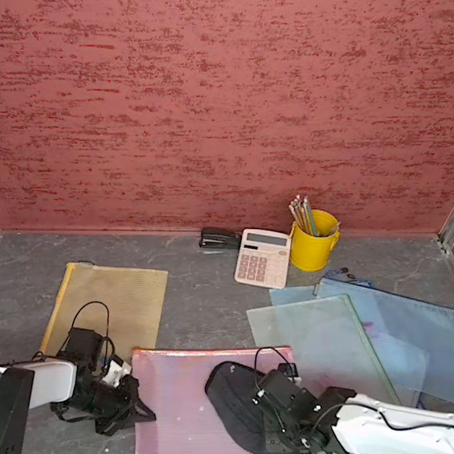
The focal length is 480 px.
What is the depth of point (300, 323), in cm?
107.8
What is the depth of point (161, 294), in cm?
111.9
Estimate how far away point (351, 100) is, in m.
0.969
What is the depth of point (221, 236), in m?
1.197
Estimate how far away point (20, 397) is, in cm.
50.9
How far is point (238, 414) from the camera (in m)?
0.915
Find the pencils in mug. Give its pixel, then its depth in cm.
(300, 207), 105.5 cm
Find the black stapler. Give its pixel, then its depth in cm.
(210, 240), 119.8 cm
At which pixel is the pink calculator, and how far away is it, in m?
(264, 260), 1.153 m
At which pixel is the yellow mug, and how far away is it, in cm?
(311, 253), 111.3 cm
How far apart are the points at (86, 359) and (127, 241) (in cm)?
48.2
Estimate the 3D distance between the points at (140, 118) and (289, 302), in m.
0.514
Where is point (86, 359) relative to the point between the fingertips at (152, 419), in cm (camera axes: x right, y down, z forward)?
-9.8, -13.3, -11.8
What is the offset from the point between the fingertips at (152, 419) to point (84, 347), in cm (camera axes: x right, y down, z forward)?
-10.4, -15.1, -10.7
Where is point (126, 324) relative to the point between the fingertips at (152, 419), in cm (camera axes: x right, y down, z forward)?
-6.9, -16.7, 14.5
